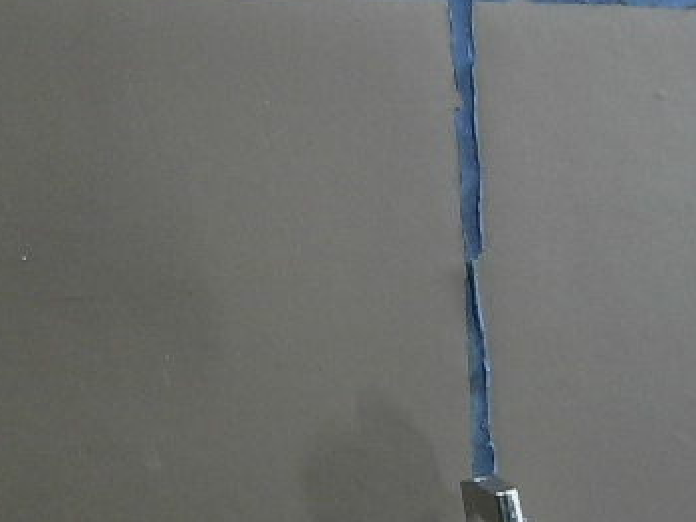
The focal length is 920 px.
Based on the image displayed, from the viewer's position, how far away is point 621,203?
1.133 feet

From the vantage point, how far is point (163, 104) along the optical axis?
0.33 metres

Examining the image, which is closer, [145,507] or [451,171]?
[145,507]

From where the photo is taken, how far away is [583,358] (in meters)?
0.34

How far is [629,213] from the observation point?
345 millimetres

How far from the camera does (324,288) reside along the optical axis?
328 millimetres

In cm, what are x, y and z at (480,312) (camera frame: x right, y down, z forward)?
(4.8, 1.9, 33.3)

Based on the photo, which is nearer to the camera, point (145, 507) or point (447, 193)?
point (145, 507)

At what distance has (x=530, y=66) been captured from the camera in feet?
1.14

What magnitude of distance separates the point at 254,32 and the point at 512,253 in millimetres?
124

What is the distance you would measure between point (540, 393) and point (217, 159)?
14.3 cm

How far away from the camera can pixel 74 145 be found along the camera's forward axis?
1.058 ft

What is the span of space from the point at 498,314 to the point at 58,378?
0.15m

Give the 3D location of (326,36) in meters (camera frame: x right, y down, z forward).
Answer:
(-0.008, -0.082, 0.338)

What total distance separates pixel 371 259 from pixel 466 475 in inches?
3.30

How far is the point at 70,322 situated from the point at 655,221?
0.706 feet

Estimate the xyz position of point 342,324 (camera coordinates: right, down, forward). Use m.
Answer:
(-0.002, 0.022, 0.327)

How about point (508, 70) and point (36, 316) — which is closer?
point (36, 316)

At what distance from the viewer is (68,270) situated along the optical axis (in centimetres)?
31.8

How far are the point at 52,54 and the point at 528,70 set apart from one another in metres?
0.17

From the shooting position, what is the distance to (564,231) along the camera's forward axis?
0.34m
